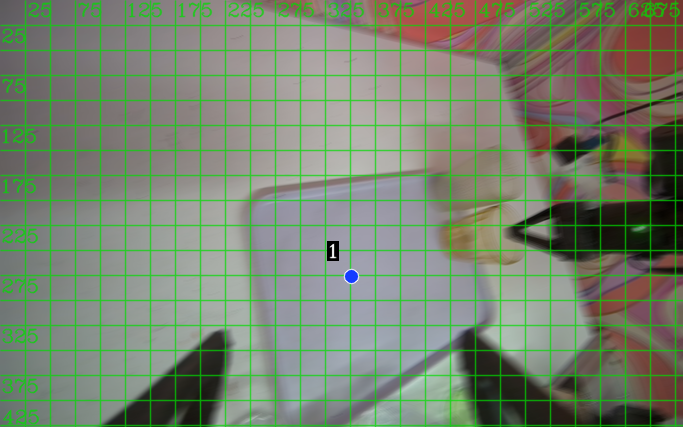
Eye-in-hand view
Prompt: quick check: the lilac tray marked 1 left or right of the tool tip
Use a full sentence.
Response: For alignment with the lilac tray marked 1, the direction of travel is right.

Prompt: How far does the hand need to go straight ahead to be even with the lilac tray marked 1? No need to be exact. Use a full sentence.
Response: The along-axis distance from the fingertips to the lilac tray marked 1 works out to 20cm.

